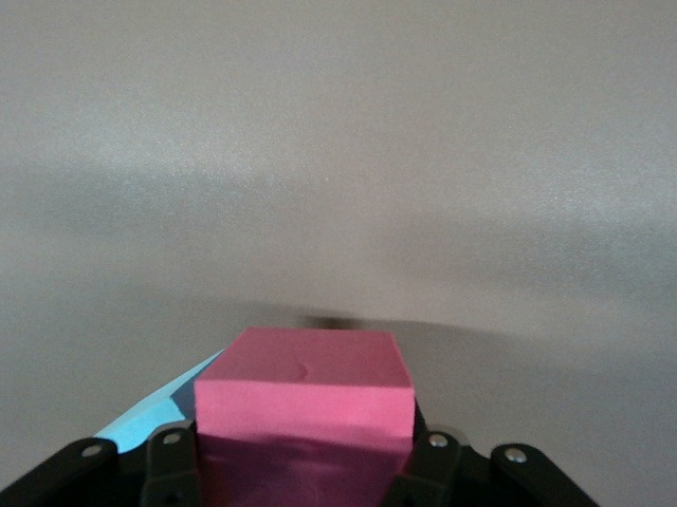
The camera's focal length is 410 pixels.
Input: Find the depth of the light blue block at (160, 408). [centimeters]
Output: About 15.4 cm.
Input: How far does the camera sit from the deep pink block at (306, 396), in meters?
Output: About 0.110 m.
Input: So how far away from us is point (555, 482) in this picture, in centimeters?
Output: About 9.6 cm.
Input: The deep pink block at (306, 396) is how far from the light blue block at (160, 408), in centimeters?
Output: About 7.6 cm.
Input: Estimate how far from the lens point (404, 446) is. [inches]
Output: About 4.4 in.
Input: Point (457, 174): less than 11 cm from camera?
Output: No.
